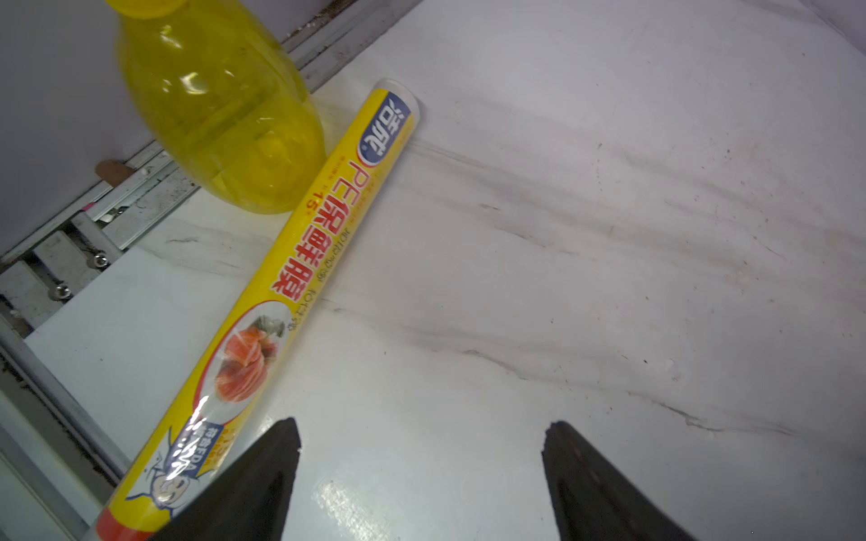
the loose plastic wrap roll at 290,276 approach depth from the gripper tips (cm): 9.7
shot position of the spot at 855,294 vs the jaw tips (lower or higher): higher
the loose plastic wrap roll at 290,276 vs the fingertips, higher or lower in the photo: higher
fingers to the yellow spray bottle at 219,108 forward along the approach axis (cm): 9.5
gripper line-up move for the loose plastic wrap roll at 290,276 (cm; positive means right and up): -8.1, +0.2
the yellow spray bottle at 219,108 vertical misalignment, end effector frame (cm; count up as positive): +8.6
